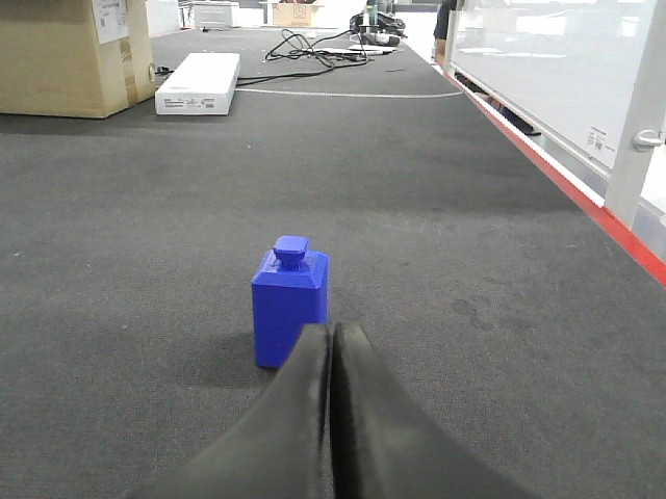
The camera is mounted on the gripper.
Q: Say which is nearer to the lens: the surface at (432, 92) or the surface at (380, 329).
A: the surface at (380, 329)
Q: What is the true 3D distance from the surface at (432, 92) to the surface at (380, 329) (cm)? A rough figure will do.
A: 103 centimeters
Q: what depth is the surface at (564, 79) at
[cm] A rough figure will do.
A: 80 centimeters
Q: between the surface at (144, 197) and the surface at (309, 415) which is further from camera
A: the surface at (144, 197)
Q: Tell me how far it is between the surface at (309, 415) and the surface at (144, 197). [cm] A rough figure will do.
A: 61 centimeters
